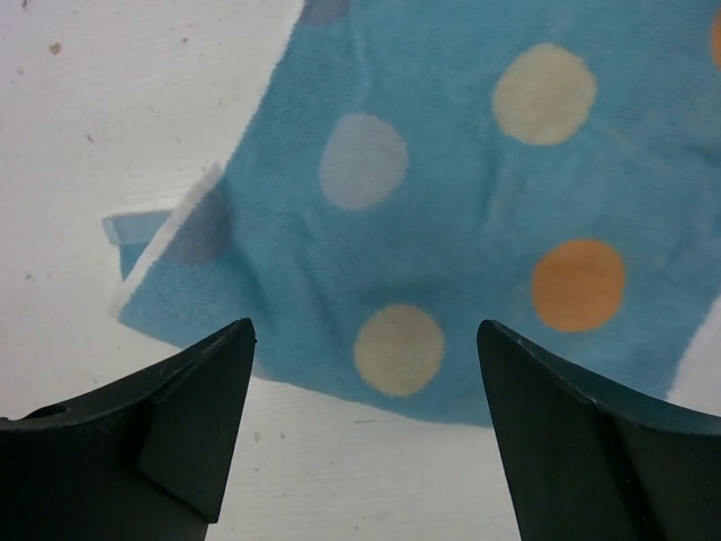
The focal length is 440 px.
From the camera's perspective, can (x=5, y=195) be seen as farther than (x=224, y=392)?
Yes

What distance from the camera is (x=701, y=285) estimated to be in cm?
20.7

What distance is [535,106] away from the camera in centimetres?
20.4

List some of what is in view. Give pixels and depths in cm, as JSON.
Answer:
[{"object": "blue dotted towel", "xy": [451, 225], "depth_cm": 21.6}]

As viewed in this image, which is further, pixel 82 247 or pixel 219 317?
pixel 82 247

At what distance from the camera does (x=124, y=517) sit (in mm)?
73

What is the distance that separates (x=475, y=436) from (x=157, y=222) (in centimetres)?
20.4

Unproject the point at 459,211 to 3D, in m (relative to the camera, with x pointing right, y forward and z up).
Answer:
(0.043, 0.214, 0.032)

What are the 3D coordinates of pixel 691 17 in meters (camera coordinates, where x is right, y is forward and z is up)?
(0.139, 0.189, 0.112)

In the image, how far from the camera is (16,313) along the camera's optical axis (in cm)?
25.6

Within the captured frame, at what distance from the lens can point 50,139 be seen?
0.236 meters

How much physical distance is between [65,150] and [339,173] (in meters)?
0.150

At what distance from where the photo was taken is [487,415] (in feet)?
0.758

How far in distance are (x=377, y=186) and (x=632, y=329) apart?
0.467 feet

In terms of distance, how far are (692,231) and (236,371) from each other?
8.22 inches

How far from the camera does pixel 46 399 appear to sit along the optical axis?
0.863 feet

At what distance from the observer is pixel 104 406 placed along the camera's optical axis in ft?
0.247
